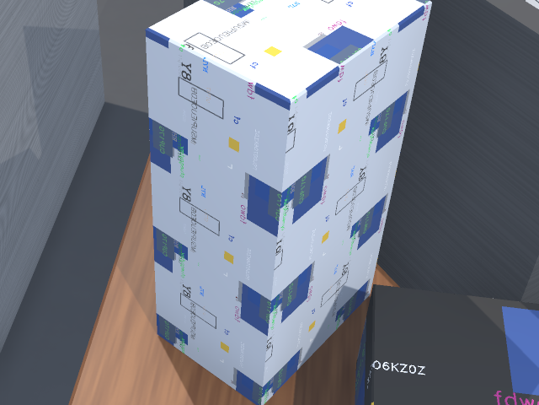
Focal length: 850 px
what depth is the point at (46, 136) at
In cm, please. 144.2 cm
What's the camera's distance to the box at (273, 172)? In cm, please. 29.4 cm
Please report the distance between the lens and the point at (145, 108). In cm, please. 182.1 cm
